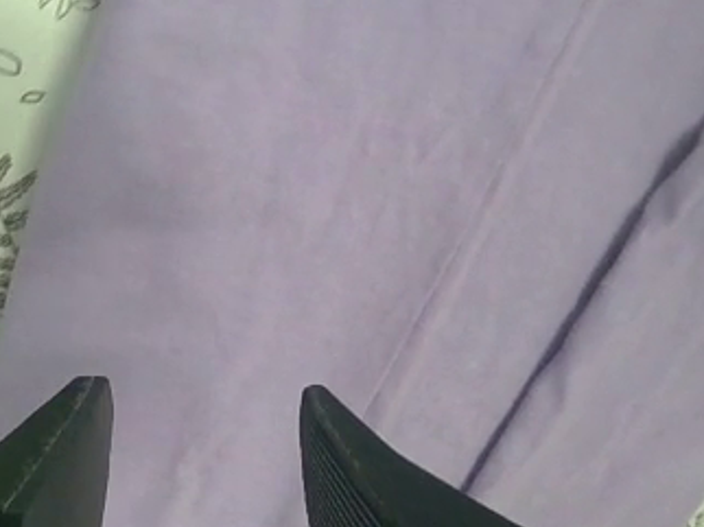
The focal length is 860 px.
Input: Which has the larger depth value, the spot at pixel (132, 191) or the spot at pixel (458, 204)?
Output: The spot at pixel (458, 204).
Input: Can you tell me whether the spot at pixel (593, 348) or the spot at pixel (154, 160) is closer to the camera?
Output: The spot at pixel (154, 160).
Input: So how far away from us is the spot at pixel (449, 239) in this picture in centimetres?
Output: Approx. 21.9 cm.
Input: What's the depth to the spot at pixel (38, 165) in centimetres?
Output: Approx. 16.4 cm.
